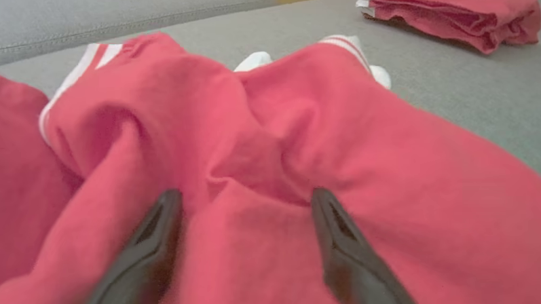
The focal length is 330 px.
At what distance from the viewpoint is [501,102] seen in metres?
0.256

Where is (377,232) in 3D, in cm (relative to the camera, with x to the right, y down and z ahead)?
(2.9, 2.2, 9.1)

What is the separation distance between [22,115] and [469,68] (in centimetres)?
32.3

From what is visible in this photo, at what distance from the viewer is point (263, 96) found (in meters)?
0.127

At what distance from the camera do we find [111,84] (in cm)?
10.1

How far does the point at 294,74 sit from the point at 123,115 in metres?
0.065

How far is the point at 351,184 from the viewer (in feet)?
0.323

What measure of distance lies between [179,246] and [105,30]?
462 millimetres

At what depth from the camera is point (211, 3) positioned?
0.557 metres

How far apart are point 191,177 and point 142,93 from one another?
0.030 meters

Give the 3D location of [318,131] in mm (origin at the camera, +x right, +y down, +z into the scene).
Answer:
(15, -7, 107)

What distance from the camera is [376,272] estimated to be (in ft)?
0.241

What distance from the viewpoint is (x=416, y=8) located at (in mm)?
338

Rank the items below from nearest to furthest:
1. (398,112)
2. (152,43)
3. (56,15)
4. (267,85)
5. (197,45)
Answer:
(398,112) < (267,85) < (152,43) < (197,45) < (56,15)

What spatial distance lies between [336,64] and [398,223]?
0.061 metres

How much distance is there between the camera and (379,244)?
0.091 meters

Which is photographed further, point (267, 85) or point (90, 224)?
point (267, 85)

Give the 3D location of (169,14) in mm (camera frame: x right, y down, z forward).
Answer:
(-156, -212, 511)

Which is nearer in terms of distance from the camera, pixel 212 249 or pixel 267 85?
pixel 212 249

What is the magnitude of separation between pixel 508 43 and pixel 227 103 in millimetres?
384

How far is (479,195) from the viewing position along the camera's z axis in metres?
0.089

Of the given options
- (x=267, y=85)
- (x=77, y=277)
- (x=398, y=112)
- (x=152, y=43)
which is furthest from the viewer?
(x=152, y=43)
